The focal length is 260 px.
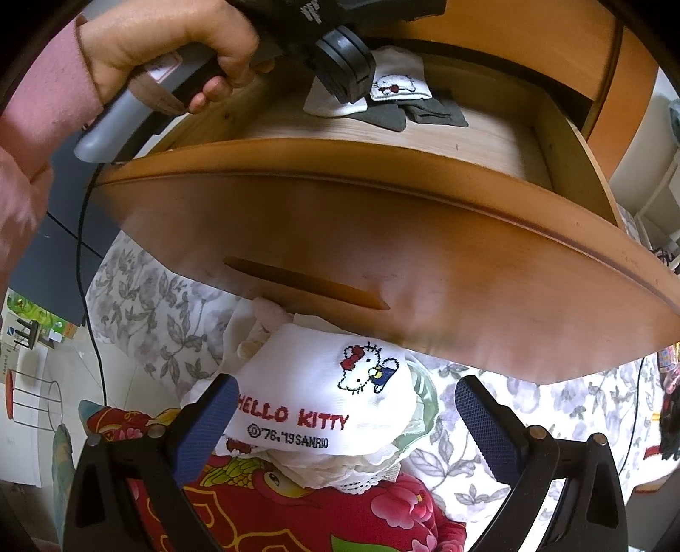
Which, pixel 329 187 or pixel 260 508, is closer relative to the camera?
pixel 329 187

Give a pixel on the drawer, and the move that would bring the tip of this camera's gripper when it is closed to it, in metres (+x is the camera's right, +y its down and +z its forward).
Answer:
(382, 237), offset (0.011, -0.055, -0.052)

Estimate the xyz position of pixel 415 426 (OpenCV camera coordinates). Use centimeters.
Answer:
(5.6, 10.1, 18.4)

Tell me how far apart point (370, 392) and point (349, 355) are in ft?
0.09

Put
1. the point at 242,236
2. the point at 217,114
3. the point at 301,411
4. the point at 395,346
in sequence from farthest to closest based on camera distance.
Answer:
the point at 217,114 > the point at 395,346 > the point at 301,411 > the point at 242,236

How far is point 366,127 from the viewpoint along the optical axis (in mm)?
223

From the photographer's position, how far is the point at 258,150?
6.8 centimetres

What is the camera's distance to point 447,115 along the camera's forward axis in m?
0.21

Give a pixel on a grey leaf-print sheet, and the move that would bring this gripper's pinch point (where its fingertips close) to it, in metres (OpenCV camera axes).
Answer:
(169, 306), offset (-0.297, -0.024, 0.241)

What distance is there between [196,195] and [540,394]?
0.40 meters

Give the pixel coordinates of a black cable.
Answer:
(80, 237)

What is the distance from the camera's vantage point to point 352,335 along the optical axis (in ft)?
0.55

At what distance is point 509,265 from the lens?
2.54 inches

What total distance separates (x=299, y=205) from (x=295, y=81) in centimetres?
35.4

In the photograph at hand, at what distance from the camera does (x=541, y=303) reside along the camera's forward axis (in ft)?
0.24

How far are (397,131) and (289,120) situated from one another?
0.418 ft

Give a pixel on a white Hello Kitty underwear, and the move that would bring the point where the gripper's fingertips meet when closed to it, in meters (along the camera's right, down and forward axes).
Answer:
(322, 395), offset (-0.014, 0.022, 0.022)

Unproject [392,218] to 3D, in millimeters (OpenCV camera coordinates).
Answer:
(13, -22, 68)

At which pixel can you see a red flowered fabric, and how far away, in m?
(361, 522), 0.128 m

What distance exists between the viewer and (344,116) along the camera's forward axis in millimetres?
233

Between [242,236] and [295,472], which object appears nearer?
[242,236]

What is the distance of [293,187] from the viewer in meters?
0.07
